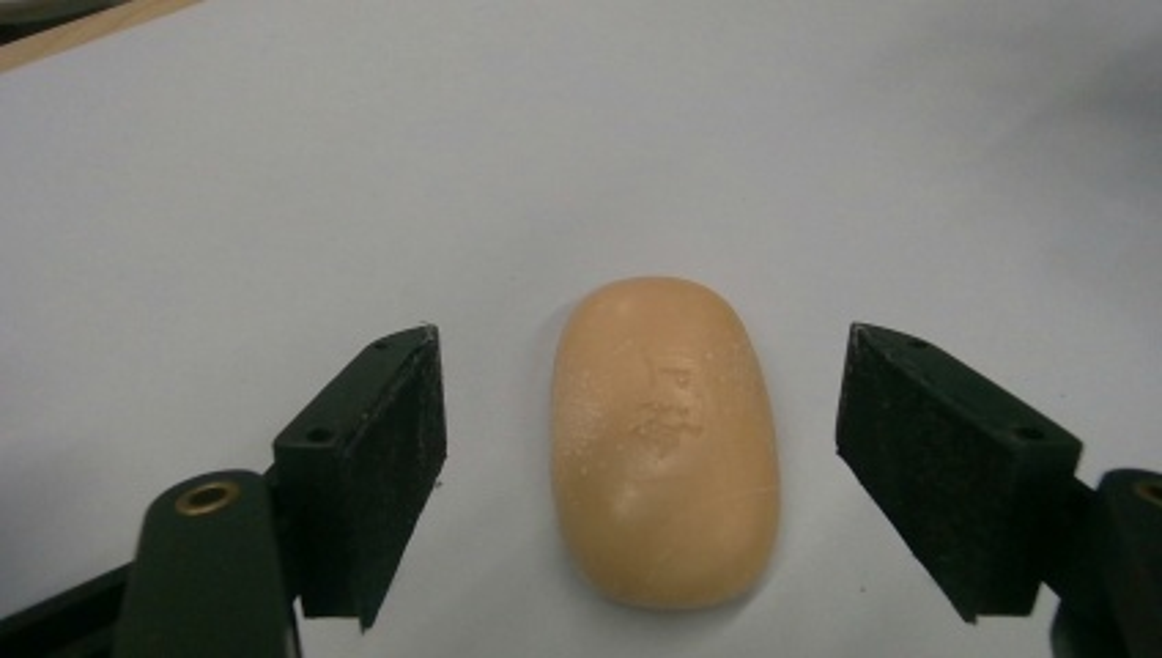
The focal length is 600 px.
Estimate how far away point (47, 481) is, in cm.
16.9
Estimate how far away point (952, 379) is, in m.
0.078
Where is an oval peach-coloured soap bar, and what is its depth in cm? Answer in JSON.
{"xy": [664, 440], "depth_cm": 14.4}
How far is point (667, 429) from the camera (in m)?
0.146
